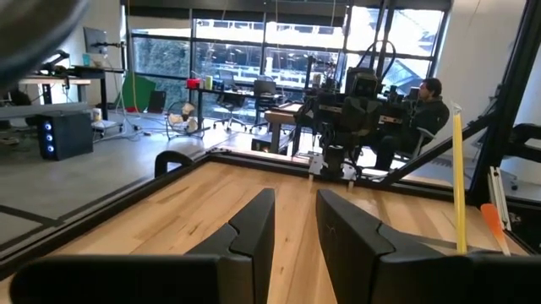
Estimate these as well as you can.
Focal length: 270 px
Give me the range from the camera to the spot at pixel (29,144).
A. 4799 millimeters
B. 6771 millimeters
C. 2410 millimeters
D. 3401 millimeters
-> D
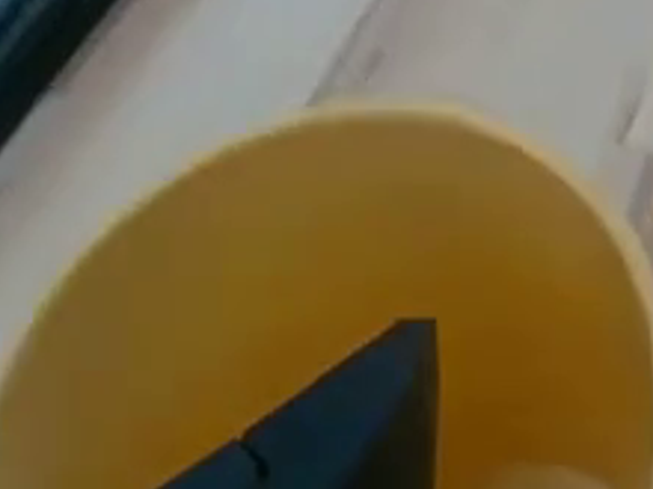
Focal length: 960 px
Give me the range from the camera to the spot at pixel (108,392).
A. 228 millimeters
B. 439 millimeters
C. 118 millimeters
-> C
